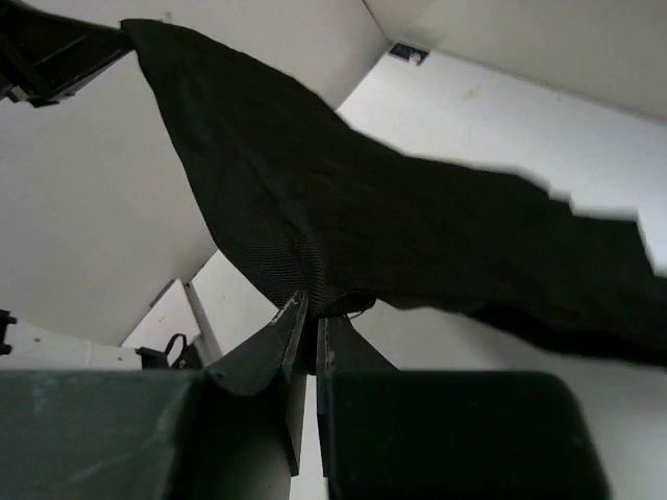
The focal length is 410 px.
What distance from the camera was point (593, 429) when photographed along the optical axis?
413mm

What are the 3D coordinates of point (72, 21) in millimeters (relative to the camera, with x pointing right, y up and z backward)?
(-223, 200, -344)

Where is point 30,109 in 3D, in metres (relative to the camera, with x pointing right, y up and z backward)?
(-0.497, 0.240, -0.662)

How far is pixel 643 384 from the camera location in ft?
1.331

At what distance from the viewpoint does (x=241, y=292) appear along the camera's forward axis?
2.713 ft

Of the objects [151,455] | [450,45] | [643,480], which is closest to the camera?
[151,455]

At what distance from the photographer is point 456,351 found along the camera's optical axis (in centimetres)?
52.2

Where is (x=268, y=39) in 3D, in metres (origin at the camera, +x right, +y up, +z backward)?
(-0.127, 0.421, -0.785)

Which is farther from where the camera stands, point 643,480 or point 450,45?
point 450,45

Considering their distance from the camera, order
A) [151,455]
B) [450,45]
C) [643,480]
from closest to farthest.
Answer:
[151,455], [643,480], [450,45]

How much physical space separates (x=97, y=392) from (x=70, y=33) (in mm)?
424

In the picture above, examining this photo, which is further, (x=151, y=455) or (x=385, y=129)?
(x=385, y=129)

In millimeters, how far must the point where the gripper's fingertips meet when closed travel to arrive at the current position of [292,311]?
31

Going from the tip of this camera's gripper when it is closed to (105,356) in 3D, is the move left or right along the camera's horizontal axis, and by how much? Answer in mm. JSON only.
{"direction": "left", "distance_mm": 359}

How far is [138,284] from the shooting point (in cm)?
94.3

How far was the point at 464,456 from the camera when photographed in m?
0.031

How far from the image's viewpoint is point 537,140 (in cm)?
58.5

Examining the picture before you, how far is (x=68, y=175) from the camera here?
29.42 inches

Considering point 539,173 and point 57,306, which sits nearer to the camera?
point 539,173

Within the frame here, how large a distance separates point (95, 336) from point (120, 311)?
0.087 meters

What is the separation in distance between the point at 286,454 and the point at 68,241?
90.2 cm

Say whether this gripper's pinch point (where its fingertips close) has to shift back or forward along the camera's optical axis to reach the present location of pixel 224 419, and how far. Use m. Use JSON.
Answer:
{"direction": "back", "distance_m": 0.102}

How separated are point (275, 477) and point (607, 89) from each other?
2.075 ft

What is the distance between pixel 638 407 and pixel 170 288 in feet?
2.975

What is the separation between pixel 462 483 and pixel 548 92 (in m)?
0.706

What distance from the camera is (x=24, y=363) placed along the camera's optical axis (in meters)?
0.532

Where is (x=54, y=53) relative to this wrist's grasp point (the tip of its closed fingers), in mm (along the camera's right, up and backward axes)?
(-230, 189, -193)
